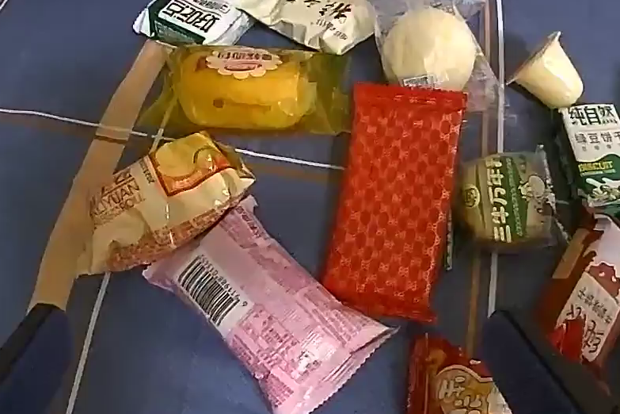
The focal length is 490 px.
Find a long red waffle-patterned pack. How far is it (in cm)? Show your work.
Location: (393, 200)
Endpoints: (338, 192), (450, 210)
Size in pixels = √((450 - 338)² + (210 - 192)²) = 113 px
Physical size ≈ 5.5 cm
Distance from the camera = focal length × physical size / size in pixels = 490 × 5.5 / 113 = 23.8 cm
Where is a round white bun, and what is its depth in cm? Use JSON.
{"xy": [429, 53], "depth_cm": 25.0}
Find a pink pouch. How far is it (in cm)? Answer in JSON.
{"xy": [271, 323], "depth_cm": 19.1}
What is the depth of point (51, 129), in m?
0.306
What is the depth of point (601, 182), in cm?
21.0
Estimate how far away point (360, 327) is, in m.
0.193
